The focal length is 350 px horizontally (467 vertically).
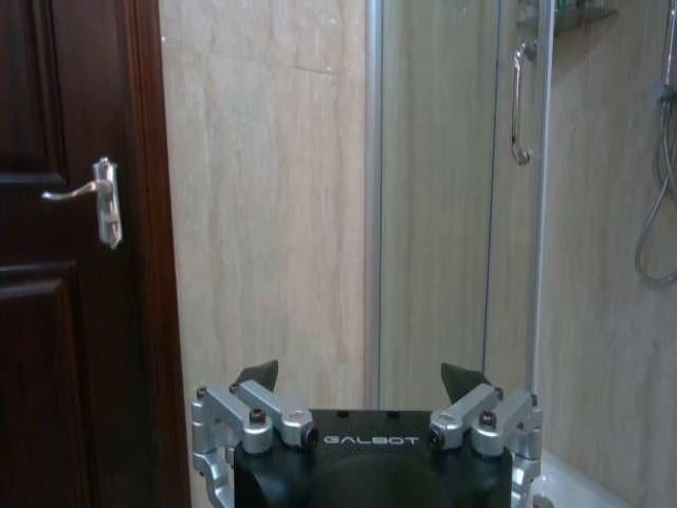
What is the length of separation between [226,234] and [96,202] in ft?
0.882

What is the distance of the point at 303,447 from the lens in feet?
0.419

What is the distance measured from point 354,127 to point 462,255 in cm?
39.2

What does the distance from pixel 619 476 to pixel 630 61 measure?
101.8 cm

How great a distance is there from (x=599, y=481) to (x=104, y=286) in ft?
5.102

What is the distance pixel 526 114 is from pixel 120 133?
0.810 meters

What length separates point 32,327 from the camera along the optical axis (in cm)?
69.6

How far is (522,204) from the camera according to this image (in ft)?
2.027

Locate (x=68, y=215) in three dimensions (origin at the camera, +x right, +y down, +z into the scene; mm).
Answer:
(-567, -68, 706)

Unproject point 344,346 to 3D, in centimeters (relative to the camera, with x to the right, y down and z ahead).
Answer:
(0.4, 17.6, 92.7)

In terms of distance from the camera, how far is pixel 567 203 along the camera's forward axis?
4.147ft

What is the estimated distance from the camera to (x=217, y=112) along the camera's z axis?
0.746m

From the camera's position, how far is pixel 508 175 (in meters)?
0.625

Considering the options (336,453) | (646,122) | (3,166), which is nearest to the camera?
(336,453)

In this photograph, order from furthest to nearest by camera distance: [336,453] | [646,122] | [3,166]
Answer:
[646,122], [3,166], [336,453]

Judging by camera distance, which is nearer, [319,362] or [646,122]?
[319,362]

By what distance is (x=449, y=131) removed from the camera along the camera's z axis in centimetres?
73.3

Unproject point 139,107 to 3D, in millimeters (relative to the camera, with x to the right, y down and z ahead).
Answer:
(-397, -223, 666)

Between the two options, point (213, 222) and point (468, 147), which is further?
point (213, 222)

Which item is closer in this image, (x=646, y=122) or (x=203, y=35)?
(x=203, y=35)

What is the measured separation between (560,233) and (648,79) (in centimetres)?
43.2

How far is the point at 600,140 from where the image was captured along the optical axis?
118.0 centimetres

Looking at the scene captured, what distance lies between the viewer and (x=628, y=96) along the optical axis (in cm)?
111.2
